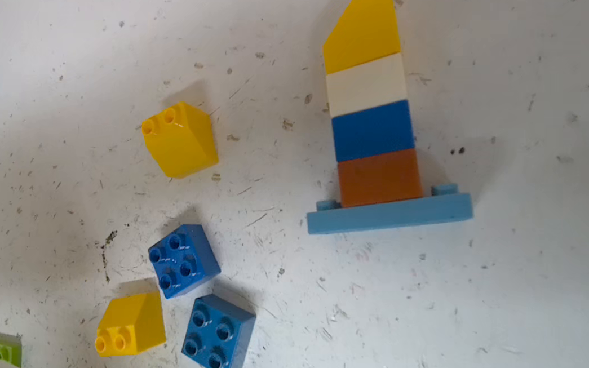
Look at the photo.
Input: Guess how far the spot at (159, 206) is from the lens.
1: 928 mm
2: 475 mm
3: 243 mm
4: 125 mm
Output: 3
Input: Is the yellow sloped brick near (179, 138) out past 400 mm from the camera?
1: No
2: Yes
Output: 1
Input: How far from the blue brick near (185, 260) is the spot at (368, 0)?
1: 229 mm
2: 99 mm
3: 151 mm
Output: 3
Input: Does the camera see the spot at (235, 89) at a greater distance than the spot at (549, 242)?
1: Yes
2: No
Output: 1
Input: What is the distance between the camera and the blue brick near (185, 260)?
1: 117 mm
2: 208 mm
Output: 2
